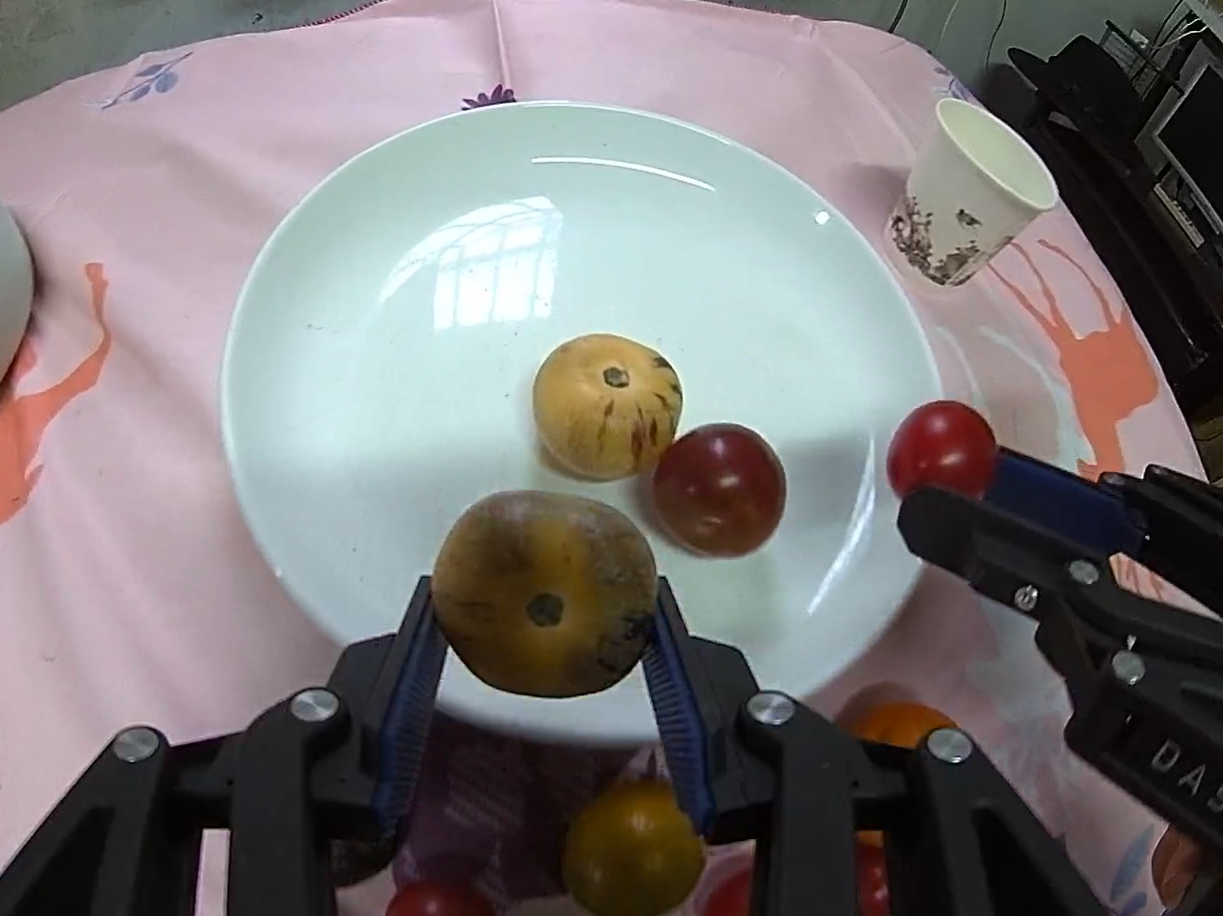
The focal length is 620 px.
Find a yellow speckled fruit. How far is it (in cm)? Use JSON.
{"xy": [606, 403], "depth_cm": 17.6}
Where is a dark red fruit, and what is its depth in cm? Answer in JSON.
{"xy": [718, 488], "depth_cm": 16.4}
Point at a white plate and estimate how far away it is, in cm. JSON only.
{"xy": [381, 281], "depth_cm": 22.4}
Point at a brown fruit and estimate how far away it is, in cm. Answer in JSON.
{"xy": [546, 591], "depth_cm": 10.0}
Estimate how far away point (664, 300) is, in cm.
23.8
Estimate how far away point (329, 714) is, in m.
0.07
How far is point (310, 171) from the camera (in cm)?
24.5
